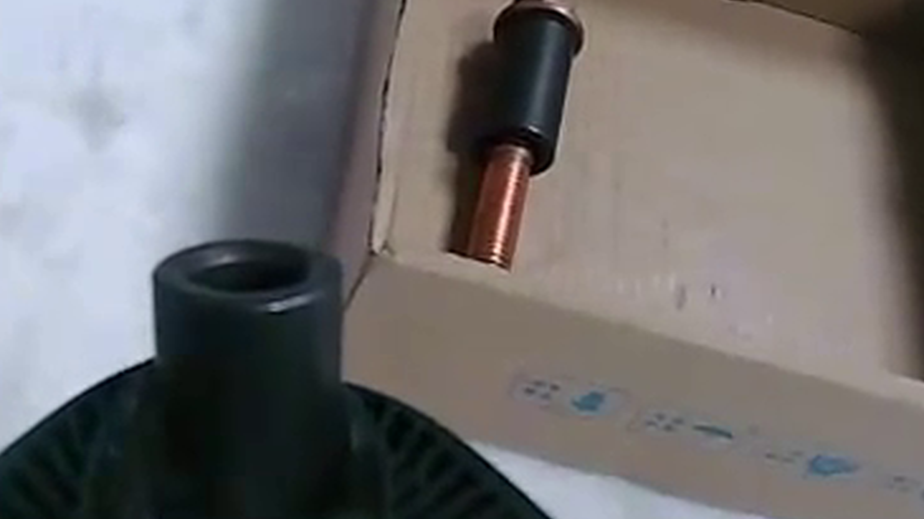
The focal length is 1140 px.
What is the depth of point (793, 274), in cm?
24.5
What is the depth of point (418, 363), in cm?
19.0
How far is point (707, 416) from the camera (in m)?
0.19
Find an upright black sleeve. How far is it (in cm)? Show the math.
Location: (241, 348)
Endpoints: (147, 440), (351, 425)
Size in the image = √((351 − 147)² + (440 − 425)²) = 205 px
Real size ≈ 2.2 cm
Depth = focal length × real size / size in the image = 1140 × 2.2 / 205 = 12.2 cm
